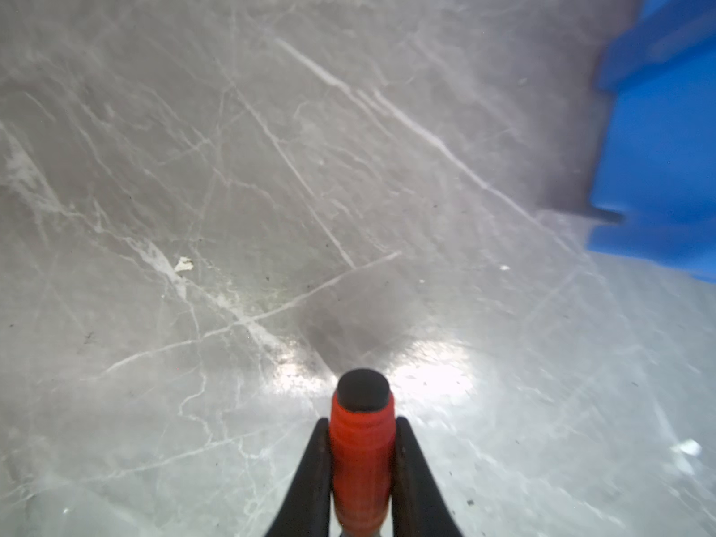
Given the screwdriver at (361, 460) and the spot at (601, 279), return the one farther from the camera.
the spot at (601, 279)

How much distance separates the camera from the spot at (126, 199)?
roughly 12 centimeters

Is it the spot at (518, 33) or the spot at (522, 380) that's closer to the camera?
the spot at (518, 33)

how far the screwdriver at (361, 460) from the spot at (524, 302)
roughly 9 centimeters

